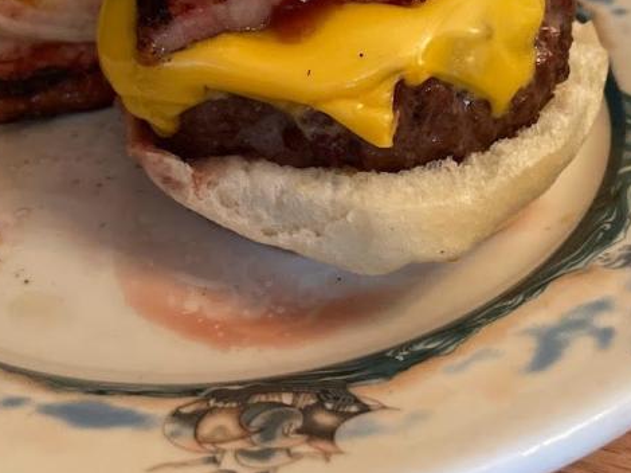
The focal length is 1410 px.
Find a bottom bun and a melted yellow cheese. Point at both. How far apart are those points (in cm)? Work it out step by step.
Bottom bun: pixel (390, 200), depth ≈ 30.4 cm
Melted yellow cheese: pixel (355, 47), depth ≈ 30.5 cm
Gap across the image ≈ 3.4 cm
Depth gap = 30.5 - 30.4 = 0.1 cm
Total distance = sqrt(gap across the image^2 + depth gap^2) = sqrt(3.4^2 + 0.1^2) = 3.4 cm
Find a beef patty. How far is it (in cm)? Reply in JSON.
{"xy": [414, 105], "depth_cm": 31.1}
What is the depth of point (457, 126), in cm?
31.6
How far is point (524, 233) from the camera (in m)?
0.326
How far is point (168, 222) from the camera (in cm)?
34.3
